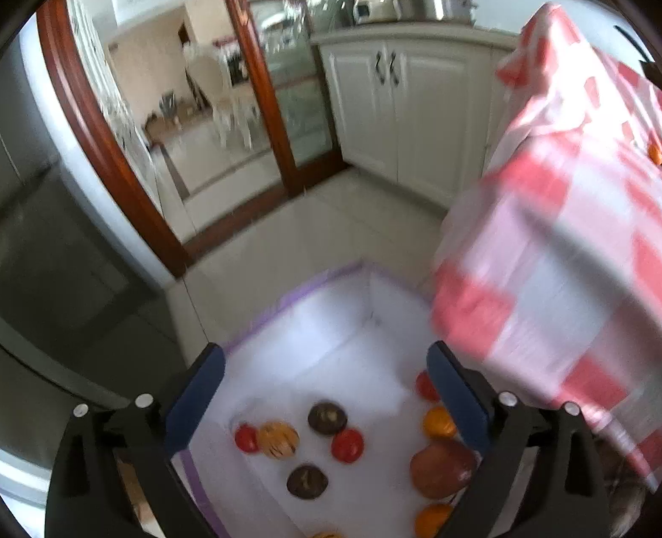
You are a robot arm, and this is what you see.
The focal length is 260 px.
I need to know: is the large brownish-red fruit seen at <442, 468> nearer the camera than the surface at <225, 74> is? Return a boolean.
true

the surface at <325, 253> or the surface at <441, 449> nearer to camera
the surface at <441, 449>

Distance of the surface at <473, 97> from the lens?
53.8 centimetres

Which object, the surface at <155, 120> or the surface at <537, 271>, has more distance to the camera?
the surface at <155, 120>

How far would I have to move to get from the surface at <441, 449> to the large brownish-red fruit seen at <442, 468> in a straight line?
2.0 centimetres

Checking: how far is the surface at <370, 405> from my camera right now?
25.0 centimetres

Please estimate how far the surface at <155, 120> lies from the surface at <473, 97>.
357.5 centimetres

